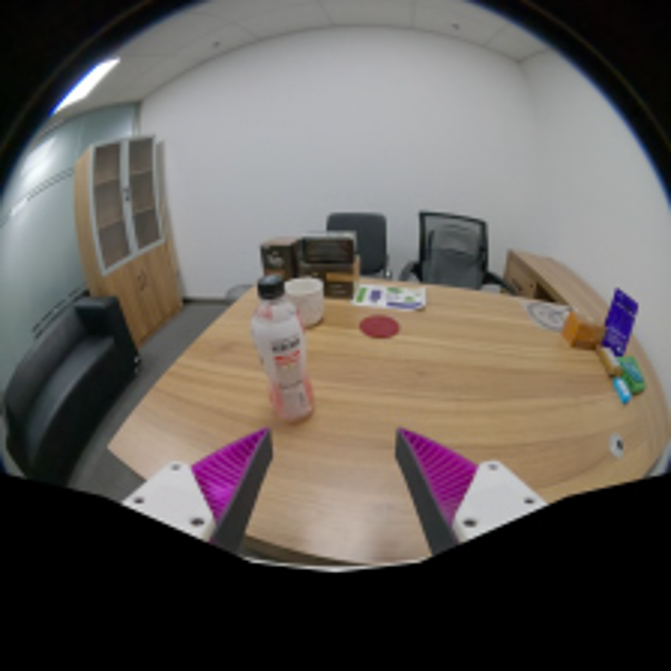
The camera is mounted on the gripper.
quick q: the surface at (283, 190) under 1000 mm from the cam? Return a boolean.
False
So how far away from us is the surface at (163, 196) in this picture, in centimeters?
178
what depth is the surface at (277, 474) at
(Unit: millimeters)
296
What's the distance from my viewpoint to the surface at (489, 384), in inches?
16
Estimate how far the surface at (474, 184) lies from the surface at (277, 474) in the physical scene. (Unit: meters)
1.95
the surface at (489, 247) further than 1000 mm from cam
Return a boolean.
True
